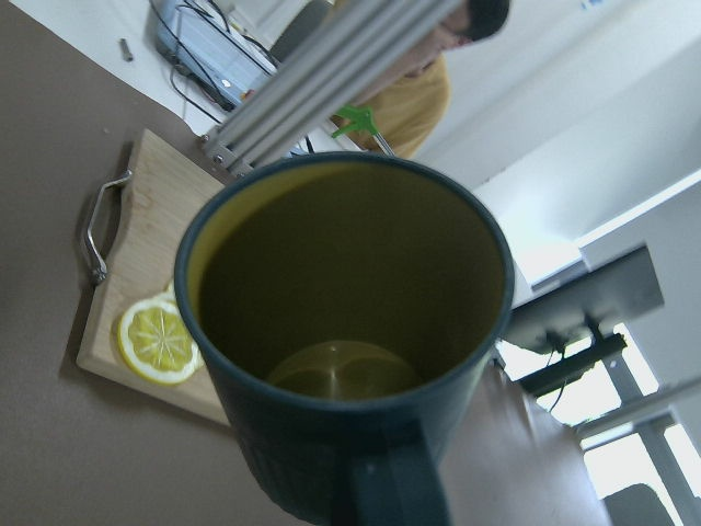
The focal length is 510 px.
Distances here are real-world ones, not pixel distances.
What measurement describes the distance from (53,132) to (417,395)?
399 mm

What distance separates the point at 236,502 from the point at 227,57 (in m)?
0.818

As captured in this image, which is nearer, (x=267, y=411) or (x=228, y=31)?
(x=267, y=411)

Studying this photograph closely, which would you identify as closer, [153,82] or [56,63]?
[56,63]

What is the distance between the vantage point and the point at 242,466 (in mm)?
369

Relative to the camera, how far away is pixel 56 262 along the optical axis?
1.084ft

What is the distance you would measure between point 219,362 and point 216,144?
469mm

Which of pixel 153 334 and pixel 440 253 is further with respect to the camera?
pixel 153 334

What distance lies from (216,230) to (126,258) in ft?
0.838

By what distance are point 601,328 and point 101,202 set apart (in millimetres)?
1101

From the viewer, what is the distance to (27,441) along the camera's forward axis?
262mm

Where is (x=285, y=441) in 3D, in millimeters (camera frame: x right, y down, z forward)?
(-14, 37, 106)

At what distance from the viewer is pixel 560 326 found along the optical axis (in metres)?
1.075

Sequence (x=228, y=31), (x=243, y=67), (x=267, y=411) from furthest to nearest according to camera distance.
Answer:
1. (x=228, y=31)
2. (x=243, y=67)
3. (x=267, y=411)

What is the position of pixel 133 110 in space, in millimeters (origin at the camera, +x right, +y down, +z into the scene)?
(-208, -149, 485)

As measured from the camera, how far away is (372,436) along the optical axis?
98mm

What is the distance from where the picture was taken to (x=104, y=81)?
47.3cm

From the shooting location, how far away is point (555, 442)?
1.137 meters

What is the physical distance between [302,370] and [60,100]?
359 millimetres

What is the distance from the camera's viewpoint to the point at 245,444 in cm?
12.4

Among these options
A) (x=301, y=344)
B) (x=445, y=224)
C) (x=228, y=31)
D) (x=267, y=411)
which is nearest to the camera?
(x=267, y=411)

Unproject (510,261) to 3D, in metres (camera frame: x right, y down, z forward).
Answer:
(0.038, -0.001, 0.121)

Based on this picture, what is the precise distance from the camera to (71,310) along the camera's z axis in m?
0.322
